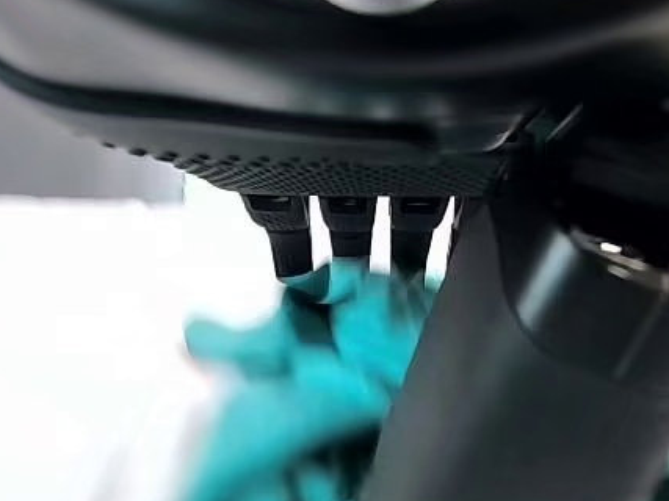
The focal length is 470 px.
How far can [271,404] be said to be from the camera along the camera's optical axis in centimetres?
16.6

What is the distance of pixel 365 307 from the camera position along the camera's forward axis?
0.20 m

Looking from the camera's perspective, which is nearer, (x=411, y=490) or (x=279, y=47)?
(x=279, y=47)

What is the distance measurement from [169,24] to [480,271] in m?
0.04

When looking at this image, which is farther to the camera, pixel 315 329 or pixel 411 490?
pixel 315 329

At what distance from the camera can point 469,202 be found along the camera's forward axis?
82mm

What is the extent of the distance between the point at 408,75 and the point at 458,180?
2.9cm

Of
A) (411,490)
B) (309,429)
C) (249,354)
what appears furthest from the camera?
(249,354)

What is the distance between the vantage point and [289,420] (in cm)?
15.6

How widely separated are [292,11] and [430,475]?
0.201ft

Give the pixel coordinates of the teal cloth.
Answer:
(281, 426)

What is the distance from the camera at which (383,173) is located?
0.07 metres

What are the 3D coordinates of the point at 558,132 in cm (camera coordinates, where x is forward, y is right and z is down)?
(5.6, 2.7, -1.4)

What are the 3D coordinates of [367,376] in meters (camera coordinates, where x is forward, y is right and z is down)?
(0.184, 0.013, 0.050)

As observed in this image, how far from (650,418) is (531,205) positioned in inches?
1.11

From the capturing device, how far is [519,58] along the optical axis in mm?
46

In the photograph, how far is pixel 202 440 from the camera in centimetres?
15.1

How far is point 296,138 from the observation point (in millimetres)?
64
